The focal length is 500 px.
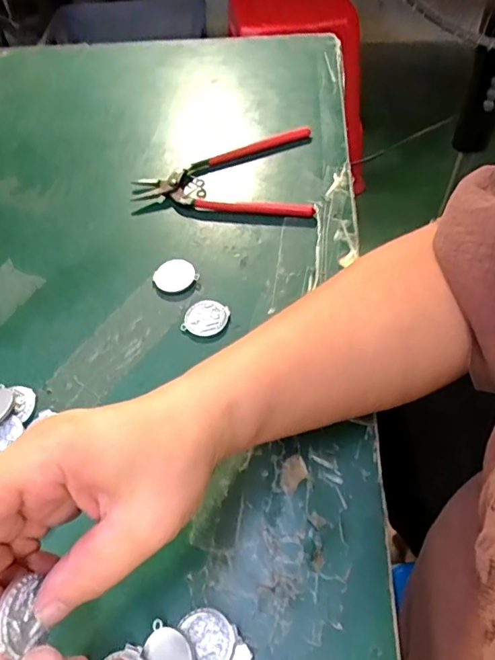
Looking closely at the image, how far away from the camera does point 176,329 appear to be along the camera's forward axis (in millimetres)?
349

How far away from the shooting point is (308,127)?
0.47 meters

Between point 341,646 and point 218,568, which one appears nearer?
point 341,646

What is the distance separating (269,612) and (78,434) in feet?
0.45

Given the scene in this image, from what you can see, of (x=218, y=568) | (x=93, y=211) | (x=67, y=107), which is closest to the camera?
(x=218, y=568)

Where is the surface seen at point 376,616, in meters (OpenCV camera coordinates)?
(0.062, 0.137, 0.241)

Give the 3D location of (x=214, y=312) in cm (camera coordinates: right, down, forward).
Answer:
(-2.3, -1.2, 35.1)

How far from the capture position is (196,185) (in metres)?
0.43

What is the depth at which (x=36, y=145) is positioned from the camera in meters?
0.47

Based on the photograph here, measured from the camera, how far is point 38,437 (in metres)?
0.18

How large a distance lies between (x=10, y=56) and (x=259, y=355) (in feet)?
1.86

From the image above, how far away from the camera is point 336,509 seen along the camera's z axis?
0.27 metres

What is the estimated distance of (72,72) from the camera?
55.6 cm

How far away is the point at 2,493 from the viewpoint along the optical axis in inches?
6.79

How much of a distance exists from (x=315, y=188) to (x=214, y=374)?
247mm

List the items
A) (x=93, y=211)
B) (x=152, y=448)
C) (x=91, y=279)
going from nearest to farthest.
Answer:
(x=152, y=448)
(x=91, y=279)
(x=93, y=211)

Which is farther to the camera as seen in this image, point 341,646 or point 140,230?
point 140,230

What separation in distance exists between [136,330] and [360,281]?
15.8cm

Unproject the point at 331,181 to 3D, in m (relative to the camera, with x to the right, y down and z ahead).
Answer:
(0.072, -0.127, 0.431)

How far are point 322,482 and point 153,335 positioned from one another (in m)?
0.15

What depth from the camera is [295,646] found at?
0.24 meters

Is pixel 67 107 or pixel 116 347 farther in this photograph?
pixel 67 107

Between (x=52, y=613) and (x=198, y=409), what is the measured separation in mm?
96
